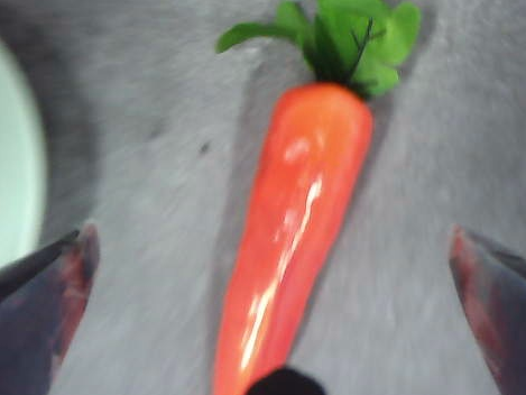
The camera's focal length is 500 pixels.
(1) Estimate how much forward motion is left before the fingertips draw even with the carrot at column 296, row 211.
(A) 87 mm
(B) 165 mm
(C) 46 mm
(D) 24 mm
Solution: C
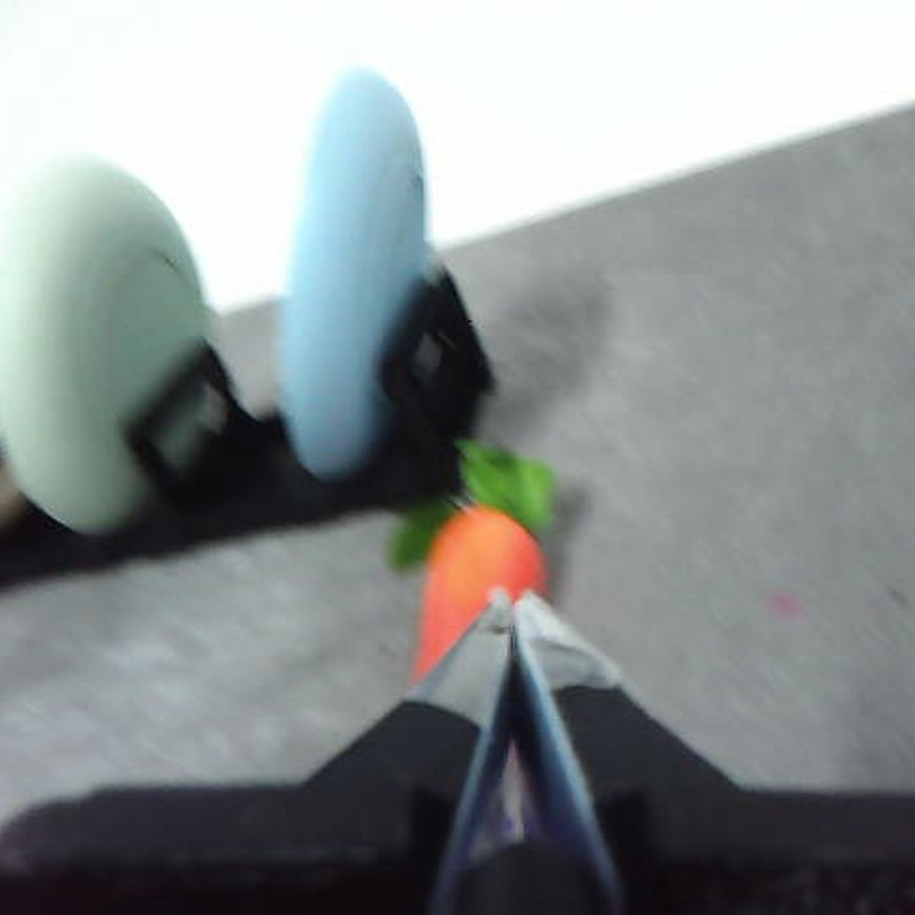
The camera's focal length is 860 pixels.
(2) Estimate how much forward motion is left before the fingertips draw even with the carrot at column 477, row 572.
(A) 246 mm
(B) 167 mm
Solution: B
